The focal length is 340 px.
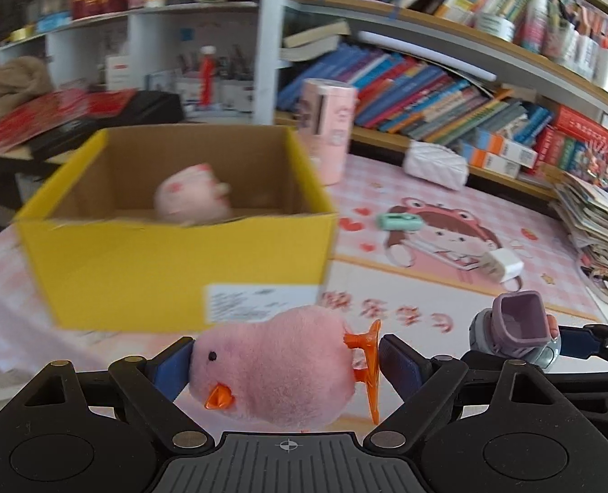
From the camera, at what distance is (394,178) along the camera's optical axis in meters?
0.614

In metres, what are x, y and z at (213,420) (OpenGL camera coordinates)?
(-0.064, -0.126, -0.215)

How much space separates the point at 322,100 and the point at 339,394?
432mm

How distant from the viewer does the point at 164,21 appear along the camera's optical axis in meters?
0.776

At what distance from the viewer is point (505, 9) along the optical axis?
0.493m

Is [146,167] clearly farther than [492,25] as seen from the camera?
No

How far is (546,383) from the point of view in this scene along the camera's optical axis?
7.1cm

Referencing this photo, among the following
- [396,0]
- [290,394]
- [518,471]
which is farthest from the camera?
[396,0]

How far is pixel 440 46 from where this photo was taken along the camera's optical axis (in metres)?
0.633

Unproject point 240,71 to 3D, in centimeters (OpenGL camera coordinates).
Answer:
(-17.0, 48.0, -82.7)

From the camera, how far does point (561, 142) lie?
2.124 ft

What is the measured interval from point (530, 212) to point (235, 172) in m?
0.611

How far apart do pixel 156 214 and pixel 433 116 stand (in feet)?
2.010

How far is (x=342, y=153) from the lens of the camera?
1.718 ft

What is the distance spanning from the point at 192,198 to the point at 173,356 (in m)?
0.212

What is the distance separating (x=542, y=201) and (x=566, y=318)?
40.4 centimetres

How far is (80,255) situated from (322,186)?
189mm

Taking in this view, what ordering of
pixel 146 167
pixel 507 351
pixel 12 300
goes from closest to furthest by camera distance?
pixel 507 351
pixel 12 300
pixel 146 167

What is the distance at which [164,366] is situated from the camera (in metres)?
0.103

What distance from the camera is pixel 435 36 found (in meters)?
0.607

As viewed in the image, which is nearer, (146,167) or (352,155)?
(146,167)

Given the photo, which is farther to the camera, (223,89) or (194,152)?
(223,89)

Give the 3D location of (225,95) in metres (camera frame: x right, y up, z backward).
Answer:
(-0.210, 0.412, -0.838)
